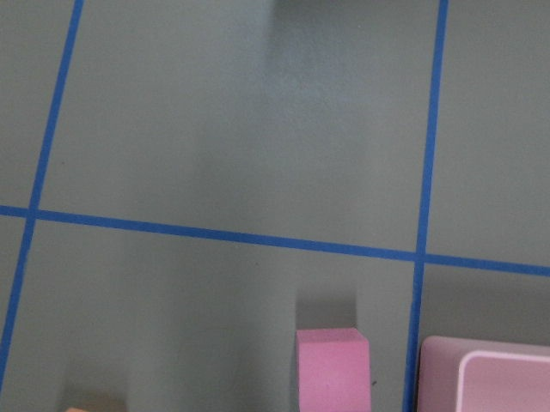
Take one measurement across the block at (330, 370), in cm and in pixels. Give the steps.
Physical size ~ 6.1 cm
Endpoints: (298, 371), (369, 369)
Size in the image = sqrt((369 - 298)**2 + (371 - 369)**2) = 71 px
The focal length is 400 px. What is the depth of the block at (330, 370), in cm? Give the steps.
Depth = focal length * physical size / size in the image = 400 * 6.1 / 71 = 34.4 cm
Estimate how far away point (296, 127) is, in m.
0.424
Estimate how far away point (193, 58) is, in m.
0.432
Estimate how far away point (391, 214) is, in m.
0.415
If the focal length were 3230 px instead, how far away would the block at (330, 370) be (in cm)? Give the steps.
Depth = focal length * physical size / size in the image = 3230 * 6.1 / 71 = 277.5 cm
